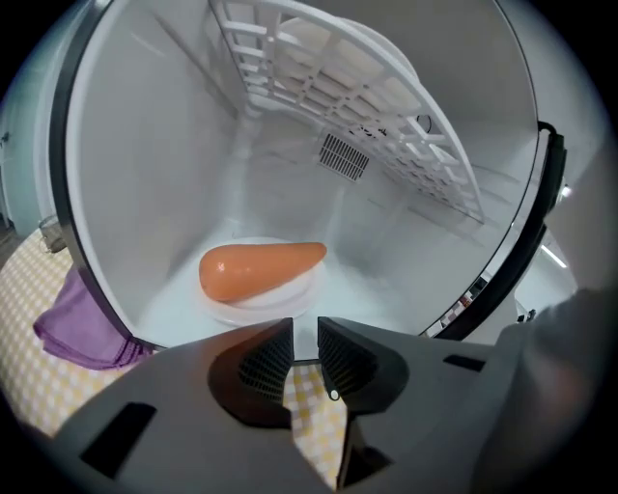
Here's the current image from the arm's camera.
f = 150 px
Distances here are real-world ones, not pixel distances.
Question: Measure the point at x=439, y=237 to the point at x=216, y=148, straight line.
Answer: 33.9 cm.

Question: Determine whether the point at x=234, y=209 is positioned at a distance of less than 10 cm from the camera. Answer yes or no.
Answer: No.

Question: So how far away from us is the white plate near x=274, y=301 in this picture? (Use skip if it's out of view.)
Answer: 14.2 cm.

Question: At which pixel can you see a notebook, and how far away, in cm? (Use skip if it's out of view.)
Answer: skip

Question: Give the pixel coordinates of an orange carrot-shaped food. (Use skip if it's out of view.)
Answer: x=258, y=270

